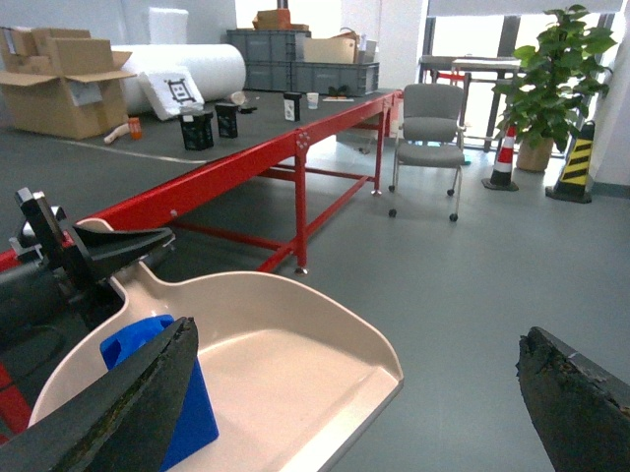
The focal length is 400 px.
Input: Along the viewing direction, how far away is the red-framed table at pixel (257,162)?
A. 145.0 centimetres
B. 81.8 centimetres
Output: A. 145.0 centimetres
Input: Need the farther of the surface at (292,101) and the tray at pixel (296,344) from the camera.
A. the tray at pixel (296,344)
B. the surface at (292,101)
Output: B. the surface at (292,101)
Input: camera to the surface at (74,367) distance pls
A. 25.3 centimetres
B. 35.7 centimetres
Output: A. 25.3 centimetres
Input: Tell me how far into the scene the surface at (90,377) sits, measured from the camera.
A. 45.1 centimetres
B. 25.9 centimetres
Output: B. 25.9 centimetres
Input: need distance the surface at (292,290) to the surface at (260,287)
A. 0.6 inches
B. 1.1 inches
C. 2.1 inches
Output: B. 1.1 inches
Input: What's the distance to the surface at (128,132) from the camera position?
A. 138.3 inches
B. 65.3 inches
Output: B. 65.3 inches
